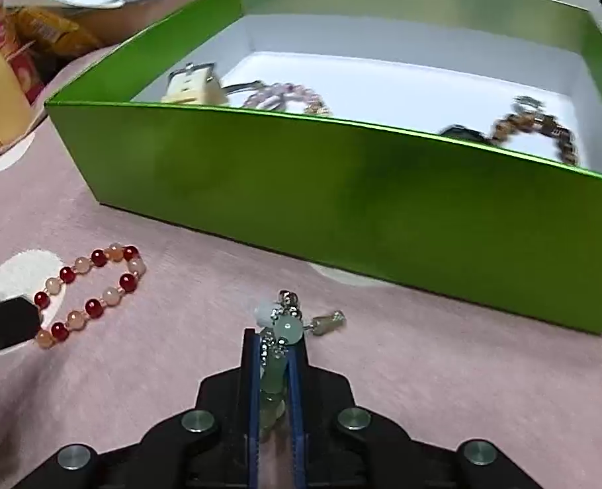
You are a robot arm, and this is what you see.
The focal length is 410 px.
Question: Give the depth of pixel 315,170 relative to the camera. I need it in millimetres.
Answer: 133 mm.

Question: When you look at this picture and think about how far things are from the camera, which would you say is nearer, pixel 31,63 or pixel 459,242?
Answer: Pixel 459,242.

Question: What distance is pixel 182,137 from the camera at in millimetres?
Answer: 146 mm.

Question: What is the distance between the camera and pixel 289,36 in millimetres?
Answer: 307 mm.

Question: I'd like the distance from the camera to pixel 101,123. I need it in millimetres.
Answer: 160 mm.

